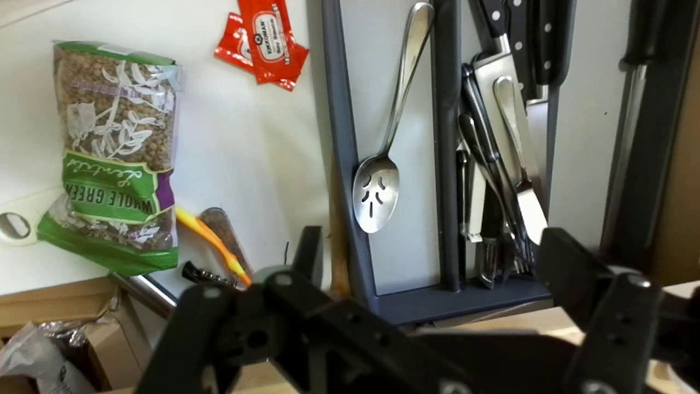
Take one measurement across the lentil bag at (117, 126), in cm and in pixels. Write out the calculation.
Physical size ≈ 21.2 cm
Endpoints: (105, 267), (125, 48)
Size in pixels = √((125 − 105)² + (267 − 48)²) = 220 px
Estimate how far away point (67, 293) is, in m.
0.444
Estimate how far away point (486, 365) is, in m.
0.086
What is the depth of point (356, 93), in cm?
39.2
